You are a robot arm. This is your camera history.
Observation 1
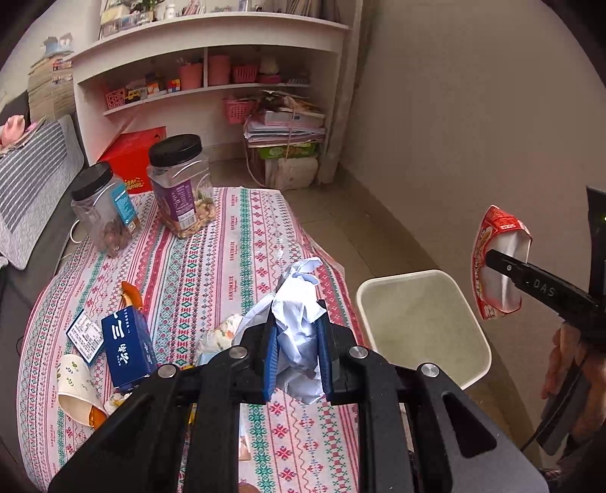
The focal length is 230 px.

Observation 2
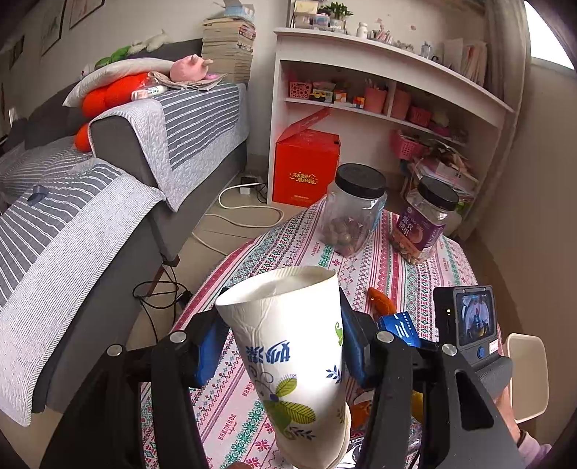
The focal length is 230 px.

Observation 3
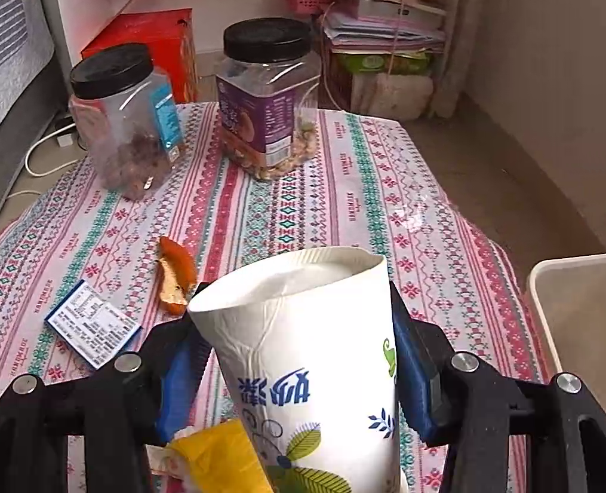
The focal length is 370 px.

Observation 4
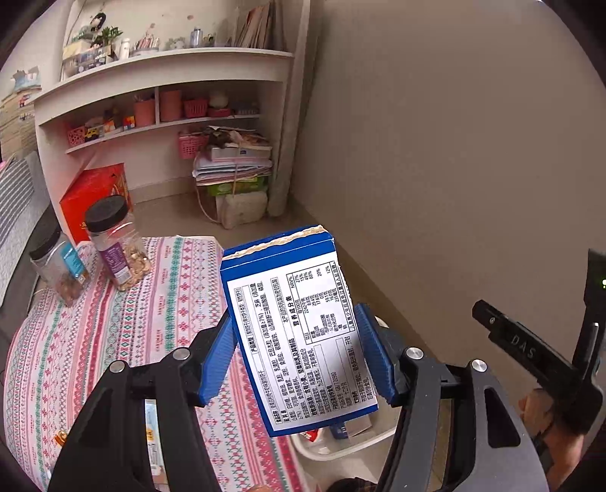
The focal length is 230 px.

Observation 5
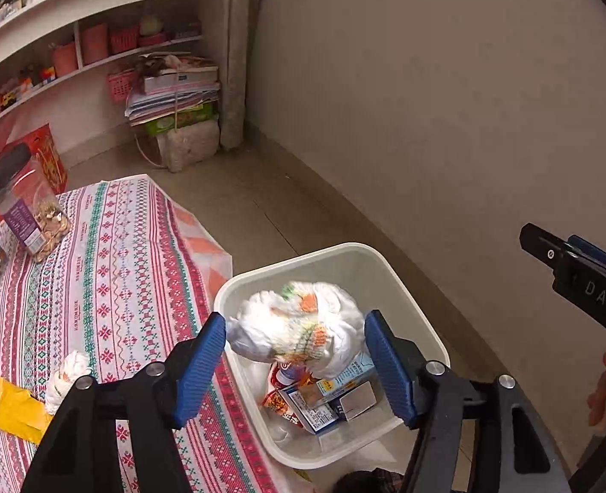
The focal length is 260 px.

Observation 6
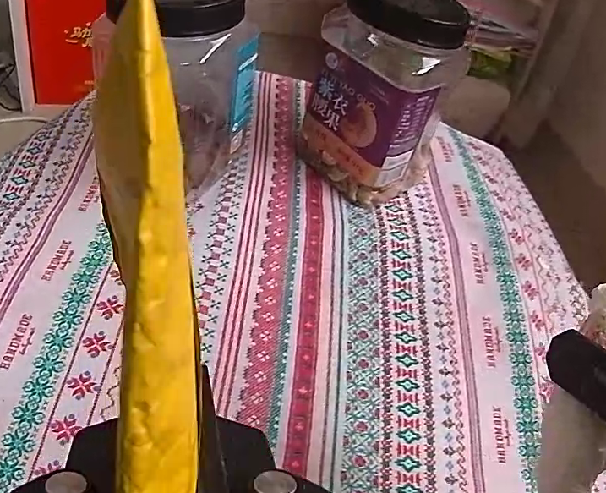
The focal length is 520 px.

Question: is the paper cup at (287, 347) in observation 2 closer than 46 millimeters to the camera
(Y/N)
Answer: N

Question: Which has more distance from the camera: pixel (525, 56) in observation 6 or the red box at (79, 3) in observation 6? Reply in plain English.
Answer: Between the red box at (79, 3) in observation 6 and pixel (525, 56) in observation 6, the greater distance from the camera belongs to pixel (525, 56) in observation 6.

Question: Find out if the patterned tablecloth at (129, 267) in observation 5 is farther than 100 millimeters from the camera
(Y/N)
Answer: Y

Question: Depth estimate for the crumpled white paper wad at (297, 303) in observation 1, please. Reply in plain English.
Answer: The crumpled white paper wad at (297, 303) in observation 1 lies at roughly 103 millimeters from the camera.

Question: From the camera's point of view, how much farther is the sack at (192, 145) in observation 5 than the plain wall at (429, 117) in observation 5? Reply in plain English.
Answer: Depth-wise, the sack at (192, 145) in observation 5 exceeds the plain wall at (429, 117) in observation 5 by 373 millimeters.

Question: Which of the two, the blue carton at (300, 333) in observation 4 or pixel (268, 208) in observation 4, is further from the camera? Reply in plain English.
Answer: In terms of distance to the camera, between the blue carton at (300, 333) in observation 4 and pixel (268, 208) in observation 4 the larger belongs to pixel (268, 208) in observation 4.

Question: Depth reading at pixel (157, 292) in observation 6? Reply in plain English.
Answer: Pixel (157, 292) in observation 6 has a depth from the camera of 60 millimeters.

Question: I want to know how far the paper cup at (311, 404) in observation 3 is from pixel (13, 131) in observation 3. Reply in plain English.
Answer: As the crow flies, the paper cup at (311, 404) in observation 3 to pixel (13, 131) in observation 3 is 1027 millimeters.

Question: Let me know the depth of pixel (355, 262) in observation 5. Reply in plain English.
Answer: Pixel (355, 262) in observation 5 appears at a camera distance of 358 millimeters.

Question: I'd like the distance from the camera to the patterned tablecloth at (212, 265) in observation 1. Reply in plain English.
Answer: The distance from the camera to the patterned tablecloth at (212, 265) in observation 1 comes out to 359 millimeters.

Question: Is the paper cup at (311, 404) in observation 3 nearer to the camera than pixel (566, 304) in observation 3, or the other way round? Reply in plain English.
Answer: Weighing pixel (566, 304) in observation 3 against the paper cup at (311, 404) in observation 3 for camera distance, the nearer is the paper cup at (311, 404) in observation 3.

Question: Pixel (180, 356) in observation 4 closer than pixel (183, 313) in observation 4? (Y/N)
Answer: Y

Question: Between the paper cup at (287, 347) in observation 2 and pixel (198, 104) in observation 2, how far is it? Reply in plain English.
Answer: The distance separating pixel (198, 104) in observation 2 and the paper cup at (287, 347) in observation 2 is roughly 732 millimeters.

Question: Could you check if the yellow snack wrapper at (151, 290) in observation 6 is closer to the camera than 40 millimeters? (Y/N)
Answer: N

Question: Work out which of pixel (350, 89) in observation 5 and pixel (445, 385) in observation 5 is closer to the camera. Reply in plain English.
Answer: Weighing pixel (350, 89) in observation 5 against pixel (445, 385) in observation 5 for camera distance, the nearer is pixel (445, 385) in observation 5.

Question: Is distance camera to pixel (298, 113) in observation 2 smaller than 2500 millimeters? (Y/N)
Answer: Y

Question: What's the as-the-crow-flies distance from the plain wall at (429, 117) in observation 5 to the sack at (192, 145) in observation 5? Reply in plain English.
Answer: The segment joining the plain wall at (429, 117) in observation 5 and the sack at (192, 145) in observation 5 has a length of 726 millimeters.

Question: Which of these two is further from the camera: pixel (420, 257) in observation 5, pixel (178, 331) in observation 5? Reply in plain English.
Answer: Given pixel (420, 257) in observation 5 and pixel (178, 331) in observation 5, the farther one from the lens is pixel (420, 257) in observation 5.

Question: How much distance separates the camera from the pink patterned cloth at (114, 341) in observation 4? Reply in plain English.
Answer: Looking through the camera, the pink patterned cloth at (114, 341) in observation 4 is about 290 millimeters away.

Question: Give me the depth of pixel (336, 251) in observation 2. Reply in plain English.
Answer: Measured from the camera, pixel (336, 251) in observation 2 is 454 millimeters away.

